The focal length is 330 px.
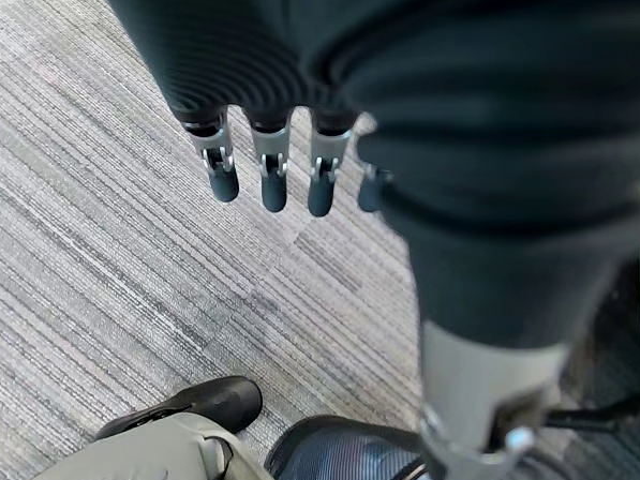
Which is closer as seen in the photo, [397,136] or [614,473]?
[397,136]

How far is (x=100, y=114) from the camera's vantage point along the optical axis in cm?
55.0

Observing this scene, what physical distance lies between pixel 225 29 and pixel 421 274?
0.065 metres

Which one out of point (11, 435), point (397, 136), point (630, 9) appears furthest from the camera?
point (11, 435)

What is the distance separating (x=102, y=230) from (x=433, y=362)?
0.555 metres

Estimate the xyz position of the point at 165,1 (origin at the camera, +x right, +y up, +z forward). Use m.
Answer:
(-0.030, 0.046, 0.068)

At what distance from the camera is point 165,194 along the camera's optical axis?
536 millimetres

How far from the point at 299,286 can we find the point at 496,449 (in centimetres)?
46.3

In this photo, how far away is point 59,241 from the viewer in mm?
492

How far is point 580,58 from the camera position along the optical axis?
0.044 metres

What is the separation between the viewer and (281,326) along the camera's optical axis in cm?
51.7

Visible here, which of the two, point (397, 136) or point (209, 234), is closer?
point (397, 136)

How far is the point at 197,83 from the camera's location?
0.093m

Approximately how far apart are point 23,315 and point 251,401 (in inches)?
12.99

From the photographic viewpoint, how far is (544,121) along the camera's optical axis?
47mm

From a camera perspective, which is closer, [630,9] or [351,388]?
[630,9]

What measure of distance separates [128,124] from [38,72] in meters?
0.156

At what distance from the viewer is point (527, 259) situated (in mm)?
53

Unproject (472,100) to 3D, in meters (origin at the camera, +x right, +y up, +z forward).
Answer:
(0.022, 0.020, 0.051)

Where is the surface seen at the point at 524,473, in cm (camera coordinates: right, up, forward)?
(29.9, -34.1, 47.0)

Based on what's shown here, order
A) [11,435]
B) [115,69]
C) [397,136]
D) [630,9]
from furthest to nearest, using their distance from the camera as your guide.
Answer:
1. [115,69]
2. [11,435]
3. [397,136]
4. [630,9]

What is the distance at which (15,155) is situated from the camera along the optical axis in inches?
19.89
